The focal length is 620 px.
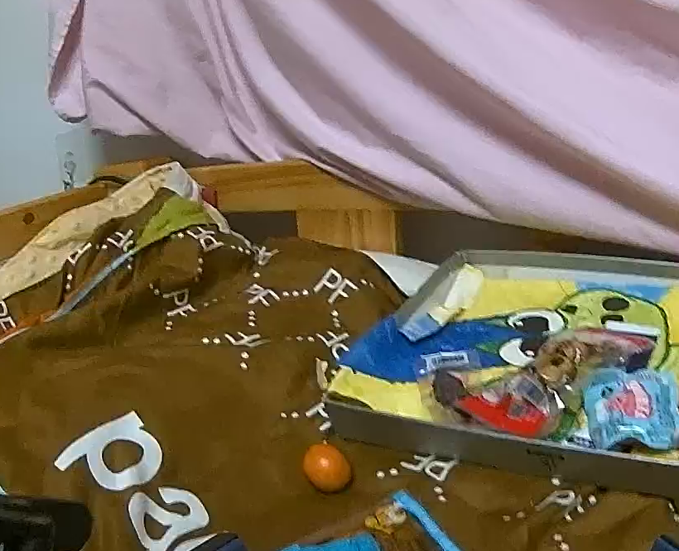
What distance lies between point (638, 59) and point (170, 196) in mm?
466

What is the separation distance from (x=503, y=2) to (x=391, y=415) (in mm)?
411

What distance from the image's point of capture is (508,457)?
0.355m

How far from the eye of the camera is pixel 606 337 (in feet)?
1.325

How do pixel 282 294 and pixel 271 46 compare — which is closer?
pixel 282 294

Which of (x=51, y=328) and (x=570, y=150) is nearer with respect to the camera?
(x=51, y=328)

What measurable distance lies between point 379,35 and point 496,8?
115 millimetres

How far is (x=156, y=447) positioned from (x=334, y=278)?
0.240 metres

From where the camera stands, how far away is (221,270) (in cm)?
57.2

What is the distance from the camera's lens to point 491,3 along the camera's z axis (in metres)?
0.553

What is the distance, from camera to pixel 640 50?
503mm

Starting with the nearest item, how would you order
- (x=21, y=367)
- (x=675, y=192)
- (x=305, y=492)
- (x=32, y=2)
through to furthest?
(x=305, y=492), (x=21, y=367), (x=675, y=192), (x=32, y=2)

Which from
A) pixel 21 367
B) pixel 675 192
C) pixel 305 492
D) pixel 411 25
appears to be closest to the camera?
pixel 305 492

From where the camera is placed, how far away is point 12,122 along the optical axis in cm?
98.6

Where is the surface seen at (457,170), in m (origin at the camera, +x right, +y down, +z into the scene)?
(0.107, -0.100, 0.566)

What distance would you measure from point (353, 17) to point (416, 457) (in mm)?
434

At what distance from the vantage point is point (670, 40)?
0.480m

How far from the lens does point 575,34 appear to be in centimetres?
53.0

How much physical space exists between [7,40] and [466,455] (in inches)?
41.88

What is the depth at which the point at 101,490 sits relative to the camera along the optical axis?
0.329 metres

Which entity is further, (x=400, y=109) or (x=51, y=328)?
(x=400, y=109)

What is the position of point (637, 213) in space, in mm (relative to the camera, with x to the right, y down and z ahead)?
(256, -62, 497)

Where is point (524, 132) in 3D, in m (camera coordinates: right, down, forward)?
(0.158, -0.131, 0.524)
